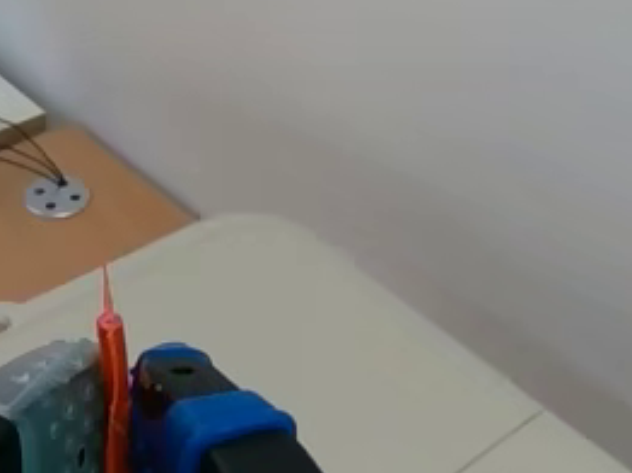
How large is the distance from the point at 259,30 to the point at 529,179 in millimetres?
295

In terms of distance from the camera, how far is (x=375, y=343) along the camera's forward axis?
24.45 inches

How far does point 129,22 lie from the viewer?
101.5 cm

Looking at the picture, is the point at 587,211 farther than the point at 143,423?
Yes

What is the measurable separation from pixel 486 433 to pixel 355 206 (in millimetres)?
337

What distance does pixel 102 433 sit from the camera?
4.76 inches

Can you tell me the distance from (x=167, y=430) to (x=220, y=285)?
0.544 metres

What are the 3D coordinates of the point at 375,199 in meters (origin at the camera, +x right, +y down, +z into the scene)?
(0.049, -0.031, 0.847)

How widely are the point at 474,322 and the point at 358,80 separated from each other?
0.223 metres

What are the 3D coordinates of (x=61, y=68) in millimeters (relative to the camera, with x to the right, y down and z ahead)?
(-312, -204, 1159)

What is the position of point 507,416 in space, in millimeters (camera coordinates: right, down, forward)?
(117, 111, 585)

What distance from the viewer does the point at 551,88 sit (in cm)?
67.9

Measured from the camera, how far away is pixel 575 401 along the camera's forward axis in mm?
768

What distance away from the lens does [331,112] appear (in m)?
0.845

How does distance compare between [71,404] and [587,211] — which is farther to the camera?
[587,211]

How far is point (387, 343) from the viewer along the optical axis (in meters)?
0.622

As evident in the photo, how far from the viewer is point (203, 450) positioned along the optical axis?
0.099 meters

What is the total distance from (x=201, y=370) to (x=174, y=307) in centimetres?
51.7

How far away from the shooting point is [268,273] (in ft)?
2.178

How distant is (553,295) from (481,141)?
0.130 metres
